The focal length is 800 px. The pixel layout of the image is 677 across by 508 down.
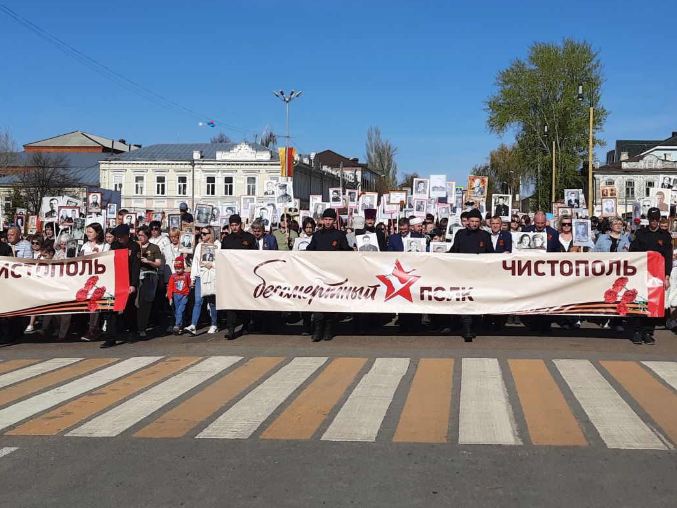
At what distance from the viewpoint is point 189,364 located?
10.6 m

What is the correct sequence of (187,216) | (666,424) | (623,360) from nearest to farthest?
(666,424), (623,360), (187,216)

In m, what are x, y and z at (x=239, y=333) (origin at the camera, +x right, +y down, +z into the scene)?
(-1.62, 1.30, 13.29)

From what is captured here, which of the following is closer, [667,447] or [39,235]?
[667,447]

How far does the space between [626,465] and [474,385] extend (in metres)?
3.01

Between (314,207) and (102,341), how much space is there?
499 inches

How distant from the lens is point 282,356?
11.1 metres

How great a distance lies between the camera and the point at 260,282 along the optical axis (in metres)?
12.9

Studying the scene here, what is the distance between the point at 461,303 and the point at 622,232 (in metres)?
4.09

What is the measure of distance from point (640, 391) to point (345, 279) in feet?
17.1

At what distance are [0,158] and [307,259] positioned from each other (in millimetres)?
68088

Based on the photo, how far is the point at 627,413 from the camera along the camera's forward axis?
7649 mm

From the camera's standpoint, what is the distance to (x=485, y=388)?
8836mm

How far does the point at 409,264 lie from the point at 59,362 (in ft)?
17.4

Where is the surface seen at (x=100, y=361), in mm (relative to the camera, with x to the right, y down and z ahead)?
(-3225, 1441, 11014)

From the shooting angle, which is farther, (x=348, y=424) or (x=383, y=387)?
(x=383, y=387)

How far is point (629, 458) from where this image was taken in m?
6.23

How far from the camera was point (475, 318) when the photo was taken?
13.8 meters

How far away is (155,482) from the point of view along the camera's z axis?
575 cm

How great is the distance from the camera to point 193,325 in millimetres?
13640

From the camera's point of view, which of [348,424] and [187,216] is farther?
[187,216]

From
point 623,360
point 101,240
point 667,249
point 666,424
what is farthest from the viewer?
point 101,240

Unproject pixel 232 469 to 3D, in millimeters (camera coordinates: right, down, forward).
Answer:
(-778, 1576, 6033)
